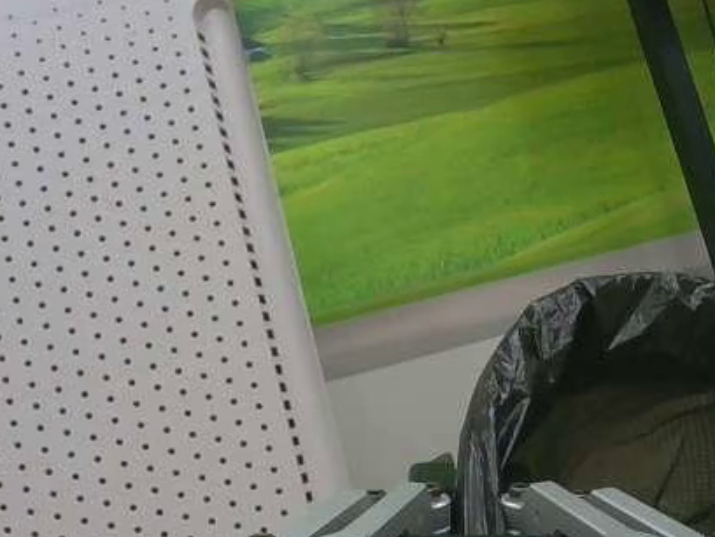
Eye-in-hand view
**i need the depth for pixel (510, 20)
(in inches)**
45.8in

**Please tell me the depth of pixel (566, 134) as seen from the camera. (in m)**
1.119m

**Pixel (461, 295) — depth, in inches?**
41.8in

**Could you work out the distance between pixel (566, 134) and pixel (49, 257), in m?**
0.843m

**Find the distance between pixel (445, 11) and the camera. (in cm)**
116.6cm

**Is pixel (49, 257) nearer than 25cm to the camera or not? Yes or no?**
No

